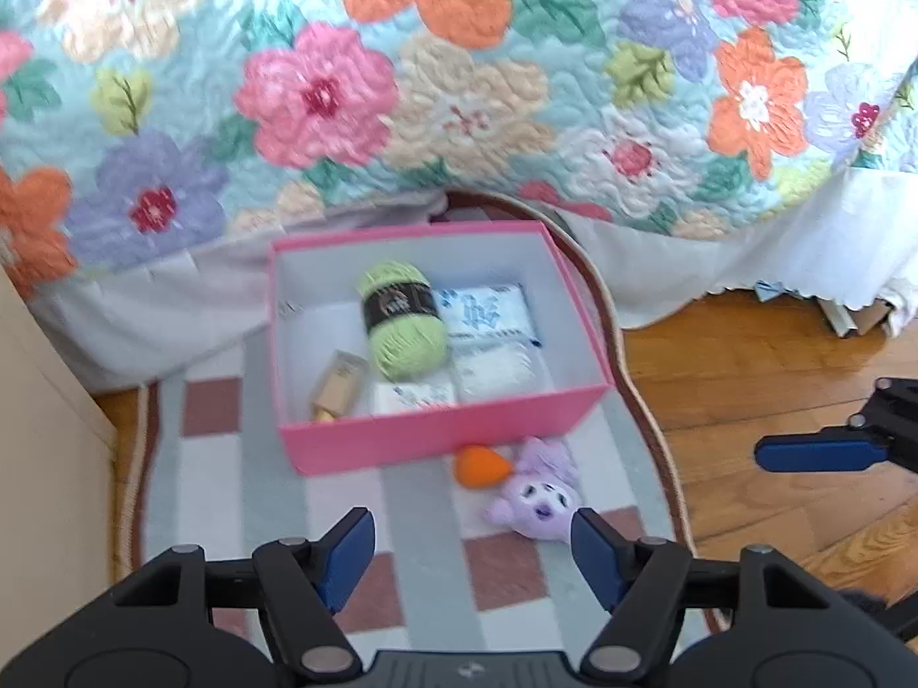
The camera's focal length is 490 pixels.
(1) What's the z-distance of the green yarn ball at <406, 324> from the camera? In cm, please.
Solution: 46.4cm or so.
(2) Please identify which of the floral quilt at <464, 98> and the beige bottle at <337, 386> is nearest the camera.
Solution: The floral quilt is closer to the camera.
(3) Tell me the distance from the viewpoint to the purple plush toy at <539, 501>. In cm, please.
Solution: That's 43.3cm.
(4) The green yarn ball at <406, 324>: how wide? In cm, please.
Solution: 7.4cm wide.
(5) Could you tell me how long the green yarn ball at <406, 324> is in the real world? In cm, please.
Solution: Around 12.5cm, longest side.
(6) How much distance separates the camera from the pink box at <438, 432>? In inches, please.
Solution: I'd estimate 16.6in.
